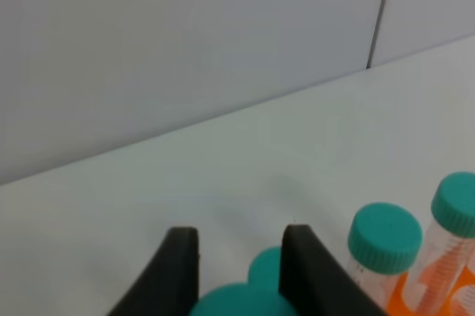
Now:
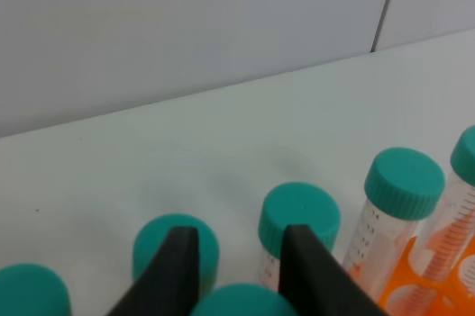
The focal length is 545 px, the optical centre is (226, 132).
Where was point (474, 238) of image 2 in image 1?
[465, 268]
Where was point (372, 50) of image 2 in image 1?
[368, 66]
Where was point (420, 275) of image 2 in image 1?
[413, 309]
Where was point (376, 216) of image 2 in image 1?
[360, 270]
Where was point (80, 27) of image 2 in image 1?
[80, 74]
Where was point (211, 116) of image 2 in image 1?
[212, 146]
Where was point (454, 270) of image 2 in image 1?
[446, 302]
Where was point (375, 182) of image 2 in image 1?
[356, 241]
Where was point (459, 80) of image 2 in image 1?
[455, 92]
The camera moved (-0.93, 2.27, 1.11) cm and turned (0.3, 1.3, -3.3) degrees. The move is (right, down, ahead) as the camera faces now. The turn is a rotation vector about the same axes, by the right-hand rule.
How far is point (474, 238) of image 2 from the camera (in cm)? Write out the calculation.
Match in image 1: (465, 268)
Lens distortion: small
Corrected for the turn = (465, 268) rotated by (-0.3, -1.3, 3.3) degrees = (443, 283)
Parallax in y = 283 − 238 = 45 px
Pixels from centre = 283 − 132 = 151 px
Depth = (focal length × move down − pixels from centre × move ahead) / parallax = (545 × 2.27 − 151 × 1.11) / 45 = (1237.15 − 167.61) / 45 = 1069.54 / 45 = 23.8 cm
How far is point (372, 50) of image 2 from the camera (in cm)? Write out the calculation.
Match in image 1: (368, 66)
Lens distortion: small
Corrected for the turn = (368, 66) rotated by (-0.3, -1.3, 3.3) degrees = (358, 77)
Parallax in y = 77 − 50 = 27 px
Pixels from centre = 77 − 132 = -55 px
Depth = (focal length × move down − pixels from centre × move ahead) / parallax = (545 × 2.27 − (-55) × 1.11) / 27 = (1237.15 − (-61.05)) / 27 = 1298.2 / 27 = 48.1 cm
